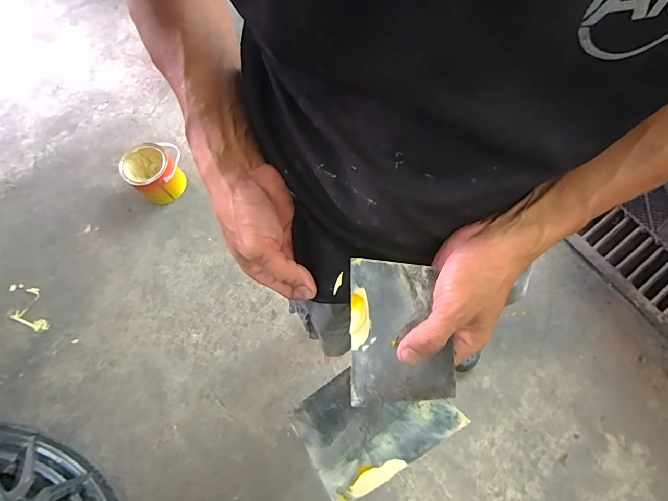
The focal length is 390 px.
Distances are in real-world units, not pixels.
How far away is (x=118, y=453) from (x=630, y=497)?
1474 mm

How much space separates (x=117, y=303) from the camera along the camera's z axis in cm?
131.9

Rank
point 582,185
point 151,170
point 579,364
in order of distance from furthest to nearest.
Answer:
point 151,170 → point 579,364 → point 582,185

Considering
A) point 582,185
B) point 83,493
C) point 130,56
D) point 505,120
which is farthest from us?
point 130,56

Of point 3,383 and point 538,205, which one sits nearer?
point 538,205

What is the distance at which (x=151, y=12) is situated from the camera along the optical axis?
32.9 centimetres

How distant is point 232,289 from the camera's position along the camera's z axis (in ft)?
4.327

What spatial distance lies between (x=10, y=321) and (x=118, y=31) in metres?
1.312

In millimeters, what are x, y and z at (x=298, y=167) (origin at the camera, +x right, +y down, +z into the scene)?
(-33, -81, 362)

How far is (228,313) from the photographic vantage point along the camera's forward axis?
1.298 meters

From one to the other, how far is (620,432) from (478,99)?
4.461ft

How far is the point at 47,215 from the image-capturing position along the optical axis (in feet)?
4.593

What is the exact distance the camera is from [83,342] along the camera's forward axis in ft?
4.198

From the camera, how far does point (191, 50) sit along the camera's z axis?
33.8cm

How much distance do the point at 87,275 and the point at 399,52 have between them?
57.53 inches

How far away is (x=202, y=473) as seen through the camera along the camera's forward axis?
117.2cm

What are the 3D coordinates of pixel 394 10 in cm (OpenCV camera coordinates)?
(2.9, -11.6, 17.5)

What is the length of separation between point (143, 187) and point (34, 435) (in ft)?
2.462

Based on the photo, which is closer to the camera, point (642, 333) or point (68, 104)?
point (642, 333)

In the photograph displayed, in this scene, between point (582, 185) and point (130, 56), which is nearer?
point (582, 185)

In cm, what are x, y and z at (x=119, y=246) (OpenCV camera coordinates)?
(-74.7, -2.0, 137.5)

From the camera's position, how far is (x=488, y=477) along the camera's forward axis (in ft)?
3.767

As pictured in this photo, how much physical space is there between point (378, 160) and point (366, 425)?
9.23 inches
